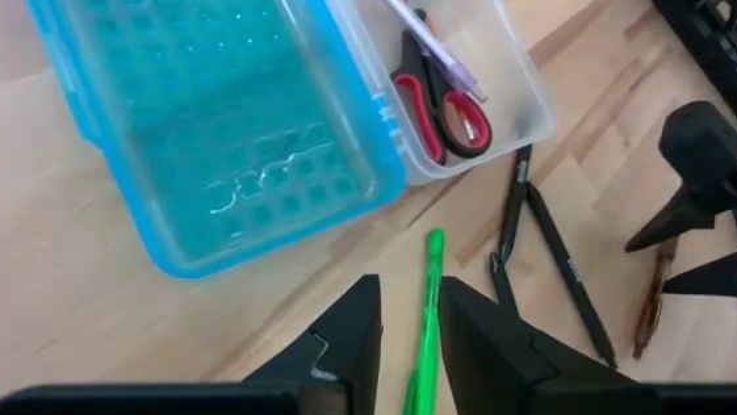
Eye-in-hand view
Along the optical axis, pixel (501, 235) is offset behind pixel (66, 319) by 11.5 centimeters.
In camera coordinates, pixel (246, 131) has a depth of 23.6 centimeters.
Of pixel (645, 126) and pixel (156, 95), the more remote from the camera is pixel (645, 126).
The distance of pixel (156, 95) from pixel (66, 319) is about 11.6 centimeters.
